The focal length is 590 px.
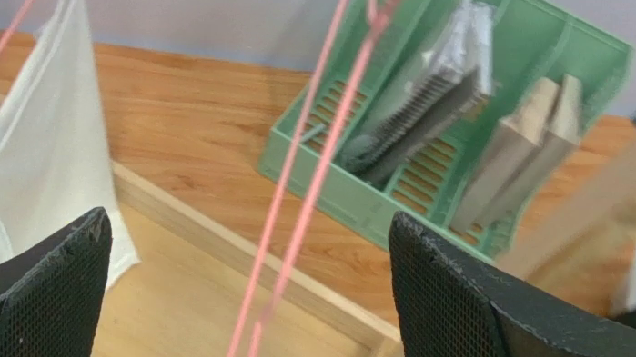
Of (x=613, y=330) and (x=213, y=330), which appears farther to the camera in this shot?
(x=213, y=330)

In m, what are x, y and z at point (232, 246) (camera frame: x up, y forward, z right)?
(-0.078, 0.680, -0.101)

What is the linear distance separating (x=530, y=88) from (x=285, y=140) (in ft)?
1.072

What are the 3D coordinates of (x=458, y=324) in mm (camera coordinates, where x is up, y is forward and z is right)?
(-24, 104, 23)

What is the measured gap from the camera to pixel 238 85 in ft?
2.988

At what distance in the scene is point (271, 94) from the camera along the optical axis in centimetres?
92.3

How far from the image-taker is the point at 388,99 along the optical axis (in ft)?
2.433

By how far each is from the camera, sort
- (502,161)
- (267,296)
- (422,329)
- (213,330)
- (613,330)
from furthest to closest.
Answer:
1. (502,161)
2. (267,296)
3. (213,330)
4. (422,329)
5. (613,330)

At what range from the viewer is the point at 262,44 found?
0.934m

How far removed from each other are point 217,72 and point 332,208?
29.6 centimetres

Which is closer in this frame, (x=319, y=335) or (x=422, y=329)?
(x=422, y=329)

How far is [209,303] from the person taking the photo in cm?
67.4

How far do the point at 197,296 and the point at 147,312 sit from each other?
0.196 ft

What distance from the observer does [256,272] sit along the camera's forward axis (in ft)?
2.203

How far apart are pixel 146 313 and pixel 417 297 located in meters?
0.570

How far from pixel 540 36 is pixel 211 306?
541 mm

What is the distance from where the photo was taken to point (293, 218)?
790mm

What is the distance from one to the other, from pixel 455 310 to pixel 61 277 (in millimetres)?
71

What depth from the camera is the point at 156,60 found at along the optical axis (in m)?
0.887

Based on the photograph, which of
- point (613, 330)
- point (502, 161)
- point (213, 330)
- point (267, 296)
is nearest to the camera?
point (613, 330)

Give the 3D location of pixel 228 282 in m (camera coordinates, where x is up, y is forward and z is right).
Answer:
(-0.123, 0.697, -0.107)

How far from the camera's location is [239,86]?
0.912 meters

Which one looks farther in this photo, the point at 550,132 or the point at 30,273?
the point at 550,132
